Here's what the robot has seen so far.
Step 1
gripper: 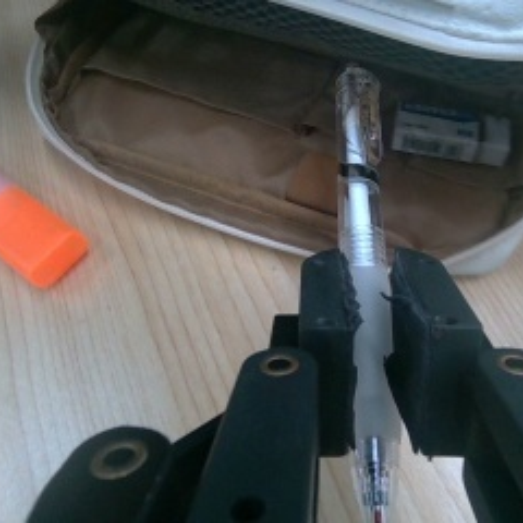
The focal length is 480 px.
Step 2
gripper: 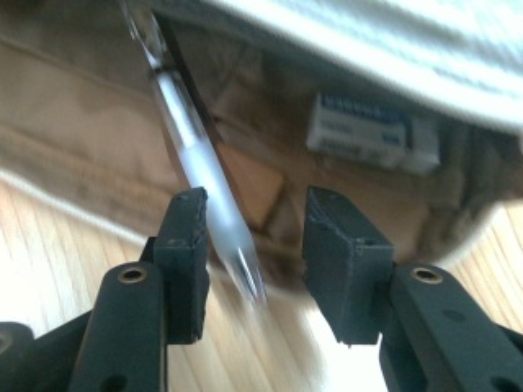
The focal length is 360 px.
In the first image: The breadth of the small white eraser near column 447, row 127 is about 0.018 m.
